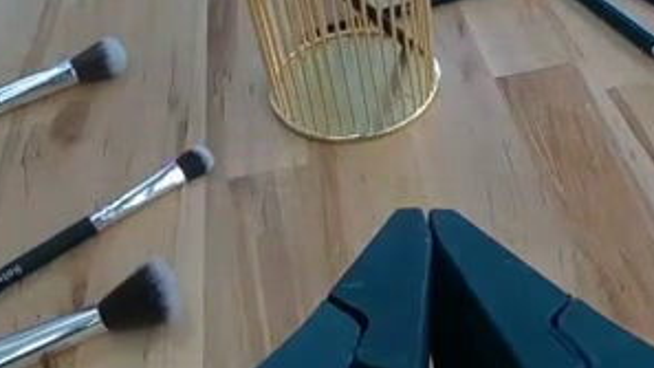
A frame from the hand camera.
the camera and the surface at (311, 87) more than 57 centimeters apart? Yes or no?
No.
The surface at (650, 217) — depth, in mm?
258 millimeters.
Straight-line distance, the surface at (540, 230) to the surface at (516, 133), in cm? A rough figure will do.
5 centimeters.
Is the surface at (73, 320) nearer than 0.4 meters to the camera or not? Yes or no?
Yes.
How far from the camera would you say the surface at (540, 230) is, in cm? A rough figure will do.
26 centimeters.
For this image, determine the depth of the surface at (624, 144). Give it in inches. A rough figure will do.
11 inches.
